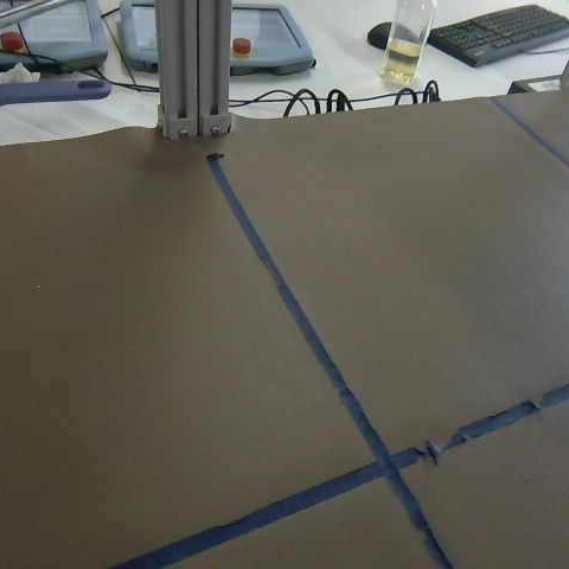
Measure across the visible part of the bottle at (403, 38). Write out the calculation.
Physical size ~ 5.8 cm
Endpoints: (389, 35), (423, 43)
Apparent size = sqrt((423 - 389)**2 + (43 - 35)**2) = 35 px
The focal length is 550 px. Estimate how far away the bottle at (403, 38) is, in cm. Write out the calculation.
Depth = focal length * physical size / apparent size = 550 * 5.8 / 35 = 91.1 cm
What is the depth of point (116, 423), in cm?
33.9
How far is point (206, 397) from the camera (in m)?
0.360
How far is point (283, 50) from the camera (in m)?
0.894
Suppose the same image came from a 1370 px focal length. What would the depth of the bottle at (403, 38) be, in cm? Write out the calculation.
Depth = focal length * physical size / apparent size = 1370 * 5.8 / 35 = 227.0 cm
